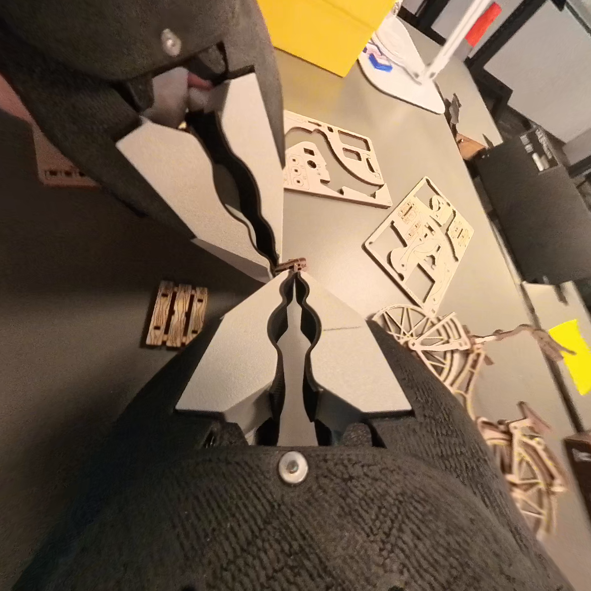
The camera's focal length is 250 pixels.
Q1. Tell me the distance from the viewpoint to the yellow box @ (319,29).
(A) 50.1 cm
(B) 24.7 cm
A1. B

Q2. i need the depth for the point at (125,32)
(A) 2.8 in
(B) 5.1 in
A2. A

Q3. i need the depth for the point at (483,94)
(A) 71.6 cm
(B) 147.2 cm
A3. B

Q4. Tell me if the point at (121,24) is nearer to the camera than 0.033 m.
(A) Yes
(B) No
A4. B

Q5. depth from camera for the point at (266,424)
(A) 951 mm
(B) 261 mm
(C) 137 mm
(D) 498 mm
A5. C

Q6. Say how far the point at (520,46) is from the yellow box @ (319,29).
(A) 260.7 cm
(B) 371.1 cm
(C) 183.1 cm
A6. B

